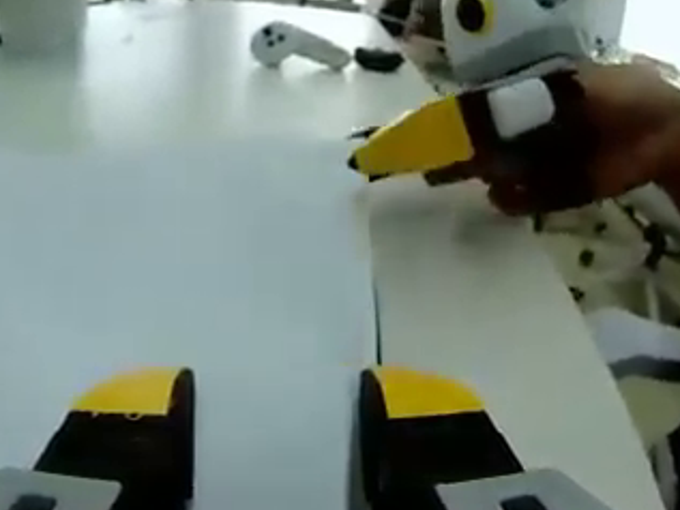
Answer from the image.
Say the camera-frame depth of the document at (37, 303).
142mm

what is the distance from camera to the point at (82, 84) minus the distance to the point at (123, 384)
281mm

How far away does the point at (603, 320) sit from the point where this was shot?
320mm

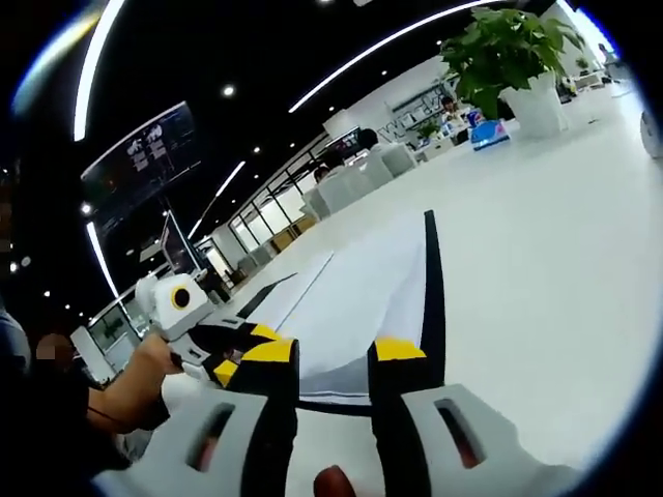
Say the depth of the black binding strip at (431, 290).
167mm

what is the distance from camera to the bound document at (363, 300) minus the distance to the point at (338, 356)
59mm

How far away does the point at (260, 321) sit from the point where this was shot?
352mm

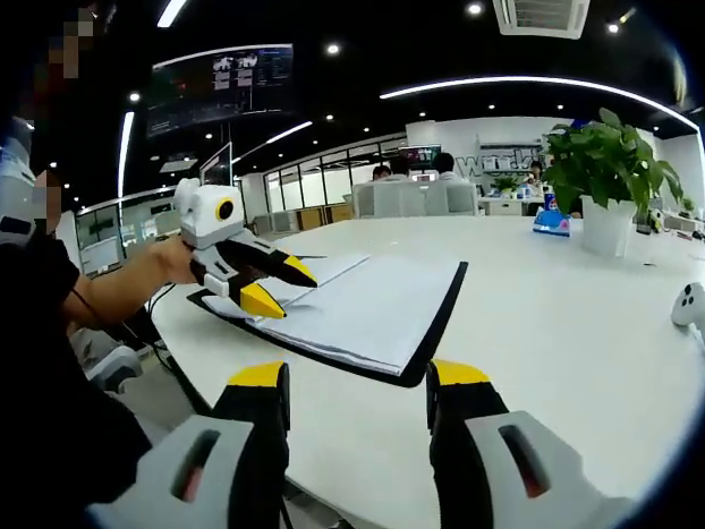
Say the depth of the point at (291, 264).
273mm

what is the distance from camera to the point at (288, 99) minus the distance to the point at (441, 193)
-582mm

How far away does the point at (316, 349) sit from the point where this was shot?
217mm

